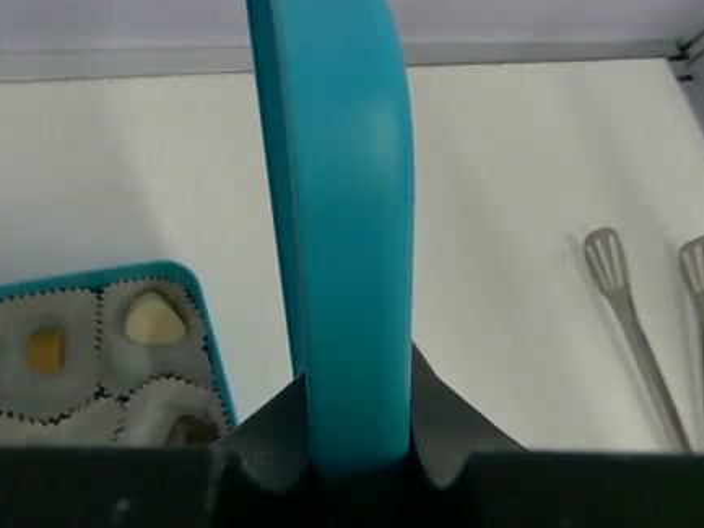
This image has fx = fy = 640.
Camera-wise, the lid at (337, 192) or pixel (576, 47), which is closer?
The lid at (337, 192) is in front.

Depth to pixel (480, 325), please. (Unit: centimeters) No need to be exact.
That's 50 centimeters.

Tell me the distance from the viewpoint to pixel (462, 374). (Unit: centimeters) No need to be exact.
The camera is 47 centimeters from pixel (462, 374).

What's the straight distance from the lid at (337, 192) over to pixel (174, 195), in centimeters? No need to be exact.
Close to 39 centimeters.

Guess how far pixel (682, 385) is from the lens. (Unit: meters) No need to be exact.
It's 0.56 meters away.

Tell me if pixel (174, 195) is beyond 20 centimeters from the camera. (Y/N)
Y.

